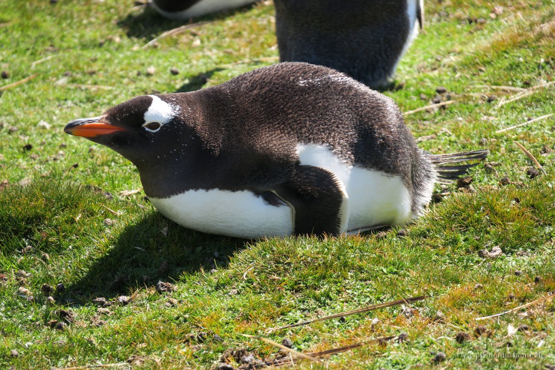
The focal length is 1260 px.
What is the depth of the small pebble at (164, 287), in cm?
965.6
